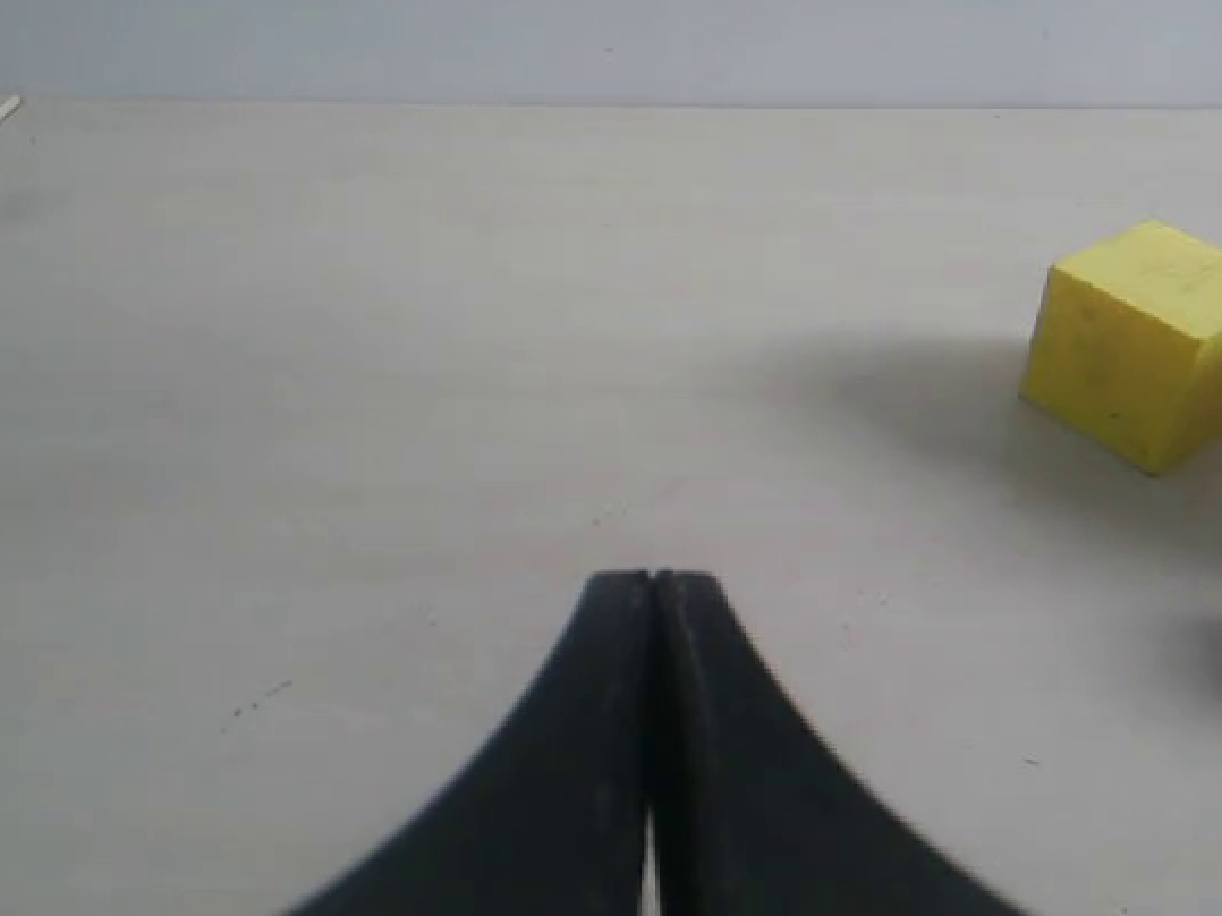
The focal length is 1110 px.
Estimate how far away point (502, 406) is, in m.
0.43
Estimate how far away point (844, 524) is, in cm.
37.7
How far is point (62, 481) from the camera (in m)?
0.39
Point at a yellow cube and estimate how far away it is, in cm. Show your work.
Position in the image: (1157, 334)
Edges: (1103, 443), (1195, 239)
Size in pixels = √((1195 - 1103)² + (443 - 239)²) = 224 px
Actual size ≈ 8.3 cm
Depth = focal length × actual size / size in pixels = 1110 × 8.3 / 224 = 41.1 cm
